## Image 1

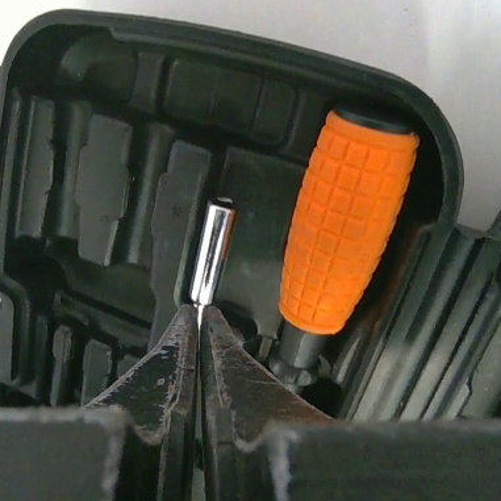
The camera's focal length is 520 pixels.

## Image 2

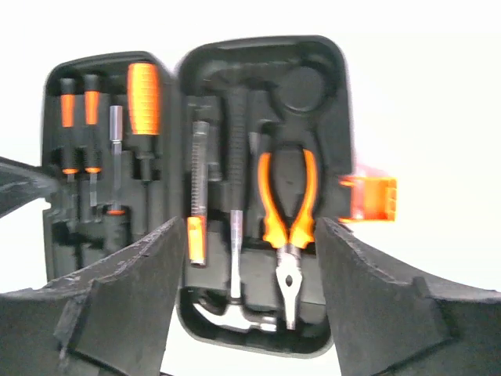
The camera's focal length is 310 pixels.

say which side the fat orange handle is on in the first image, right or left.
Right
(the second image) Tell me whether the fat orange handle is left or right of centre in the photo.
Left
